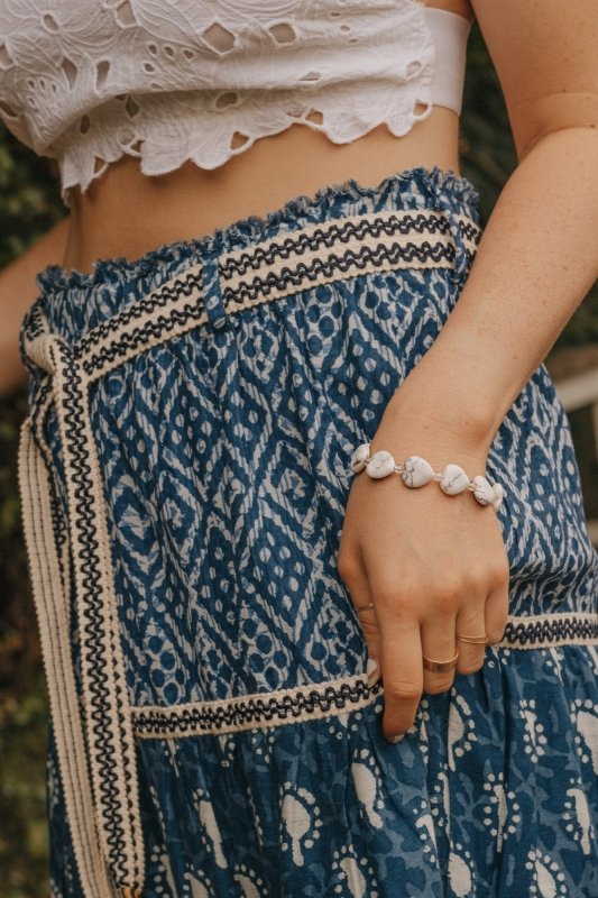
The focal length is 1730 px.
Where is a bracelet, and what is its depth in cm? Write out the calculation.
Pixel: (426, 474)
Edge pixels: (352, 456), (505, 494)
Size in the image = √((505 − 352)² + (494 − 456)²) = 158 px
True size ≈ 7.0 cm
Distance = focal length × true size ÷ size in the image = 1730 × 7.0 ÷ 158 = 76.6 cm
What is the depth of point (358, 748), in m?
0.81
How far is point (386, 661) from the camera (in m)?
0.77
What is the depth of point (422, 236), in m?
0.86
